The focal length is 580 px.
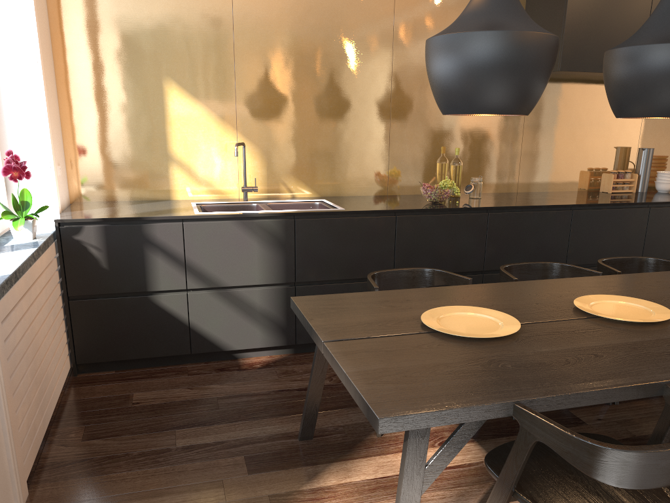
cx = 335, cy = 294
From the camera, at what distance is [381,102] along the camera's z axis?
4.01 m

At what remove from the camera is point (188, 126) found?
146 inches

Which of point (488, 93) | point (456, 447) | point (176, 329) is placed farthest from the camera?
point (176, 329)

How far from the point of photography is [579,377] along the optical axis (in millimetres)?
1682

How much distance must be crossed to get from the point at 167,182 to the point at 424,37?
2.01 m

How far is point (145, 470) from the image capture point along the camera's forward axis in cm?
238

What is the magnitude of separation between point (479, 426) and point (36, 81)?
2819mm

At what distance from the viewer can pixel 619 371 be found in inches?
68.2

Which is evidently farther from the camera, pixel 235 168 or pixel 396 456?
pixel 235 168

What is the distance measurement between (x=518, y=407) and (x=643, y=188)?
382 centimetres

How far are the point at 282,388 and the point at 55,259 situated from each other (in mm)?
1374

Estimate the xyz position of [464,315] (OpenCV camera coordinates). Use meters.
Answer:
(0.50, 0.08, 2.22)

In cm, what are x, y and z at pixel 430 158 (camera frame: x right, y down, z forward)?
(69, -100, 422)

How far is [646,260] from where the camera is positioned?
331 centimetres

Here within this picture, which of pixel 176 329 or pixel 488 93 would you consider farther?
pixel 176 329

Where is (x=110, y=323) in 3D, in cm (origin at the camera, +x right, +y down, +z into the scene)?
(-125, 16, 323)

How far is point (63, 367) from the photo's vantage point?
10.1 feet

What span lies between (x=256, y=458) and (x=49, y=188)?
1903 mm

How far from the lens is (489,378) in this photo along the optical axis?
1.67 meters

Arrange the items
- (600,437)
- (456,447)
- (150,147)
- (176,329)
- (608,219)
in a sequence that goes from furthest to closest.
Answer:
(608,219) → (150,147) → (176,329) → (600,437) → (456,447)

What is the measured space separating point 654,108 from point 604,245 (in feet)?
7.25

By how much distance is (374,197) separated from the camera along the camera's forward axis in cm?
407
